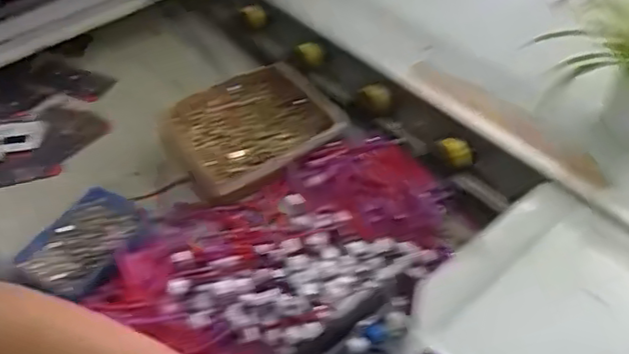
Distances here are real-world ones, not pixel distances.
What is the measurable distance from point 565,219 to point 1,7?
93.4 cm

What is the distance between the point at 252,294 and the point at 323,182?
214mm

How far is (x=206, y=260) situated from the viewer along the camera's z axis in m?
0.776

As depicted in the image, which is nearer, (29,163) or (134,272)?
(134,272)

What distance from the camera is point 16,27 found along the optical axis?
101.3cm

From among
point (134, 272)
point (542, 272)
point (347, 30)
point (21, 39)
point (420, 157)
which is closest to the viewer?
point (542, 272)

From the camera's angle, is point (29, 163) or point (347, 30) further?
point (347, 30)

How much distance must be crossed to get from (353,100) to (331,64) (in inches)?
3.73

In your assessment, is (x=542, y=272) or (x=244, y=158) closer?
(x=542, y=272)

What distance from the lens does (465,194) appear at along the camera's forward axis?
32.62 inches

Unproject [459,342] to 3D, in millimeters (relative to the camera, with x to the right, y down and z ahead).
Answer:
(144, 164, 633)

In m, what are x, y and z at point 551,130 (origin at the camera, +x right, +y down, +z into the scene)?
(0.310, -0.061, 0.831)

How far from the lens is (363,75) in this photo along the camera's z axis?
987 millimetres

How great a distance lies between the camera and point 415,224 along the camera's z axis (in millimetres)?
809

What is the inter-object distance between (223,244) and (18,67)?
52.1 cm

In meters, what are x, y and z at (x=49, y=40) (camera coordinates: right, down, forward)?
(-0.427, -0.220, 1.025)

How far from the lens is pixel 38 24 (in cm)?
103.5

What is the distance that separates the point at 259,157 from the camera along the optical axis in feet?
2.932

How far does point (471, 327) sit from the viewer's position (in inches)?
25.34

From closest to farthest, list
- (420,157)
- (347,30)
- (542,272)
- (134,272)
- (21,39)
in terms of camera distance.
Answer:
(542,272) → (134,272) → (420,157) → (21,39) → (347,30)

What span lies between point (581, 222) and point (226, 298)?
16.55 inches

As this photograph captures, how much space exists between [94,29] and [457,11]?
0.781 m

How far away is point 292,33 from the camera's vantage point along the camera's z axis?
114.0 centimetres
